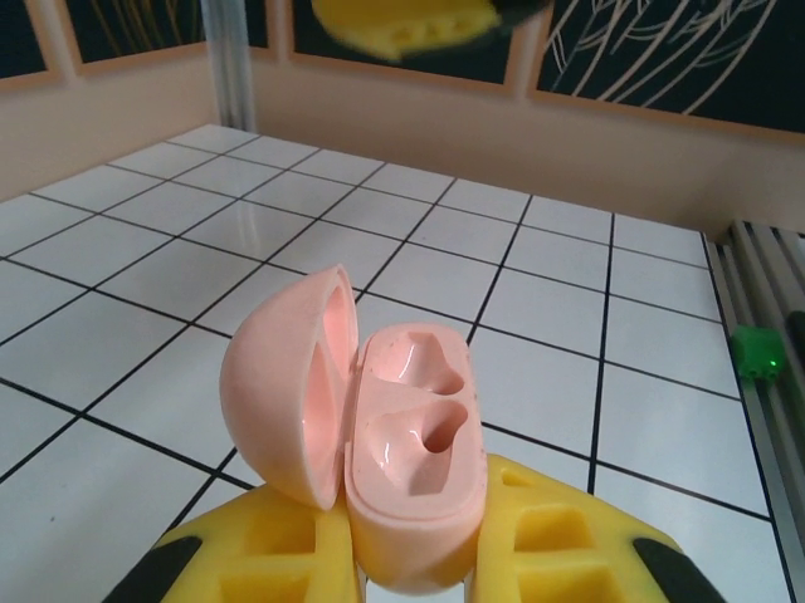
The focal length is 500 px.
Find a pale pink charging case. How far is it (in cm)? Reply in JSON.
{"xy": [386, 420], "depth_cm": 7.8}
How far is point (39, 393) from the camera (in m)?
0.314
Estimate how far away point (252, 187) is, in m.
0.586
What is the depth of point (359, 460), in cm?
7.1
